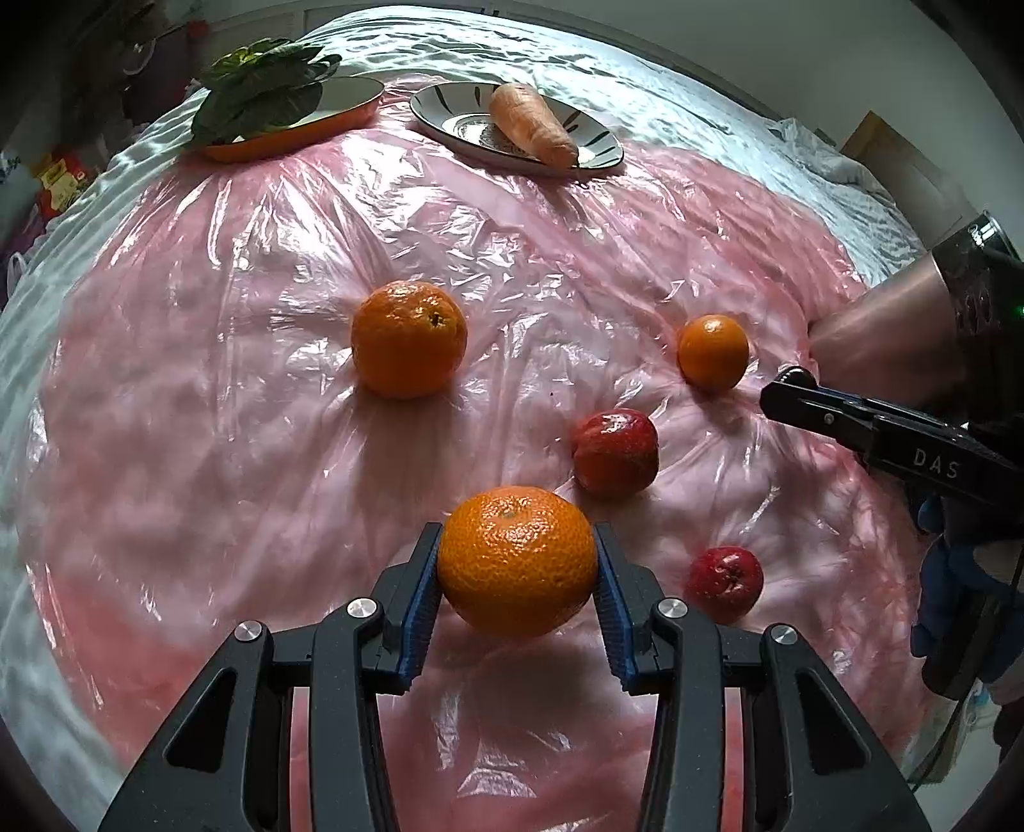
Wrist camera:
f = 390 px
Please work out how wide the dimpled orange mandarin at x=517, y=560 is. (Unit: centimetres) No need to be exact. 4 cm
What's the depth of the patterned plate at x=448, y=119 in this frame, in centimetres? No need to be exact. 26 cm
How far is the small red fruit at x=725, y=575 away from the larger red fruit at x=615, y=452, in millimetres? 65 mm
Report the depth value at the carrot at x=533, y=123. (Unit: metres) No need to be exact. 0.22 m
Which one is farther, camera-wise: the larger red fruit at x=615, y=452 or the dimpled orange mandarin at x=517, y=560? the larger red fruit
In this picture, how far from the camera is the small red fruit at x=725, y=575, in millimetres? 126 mm
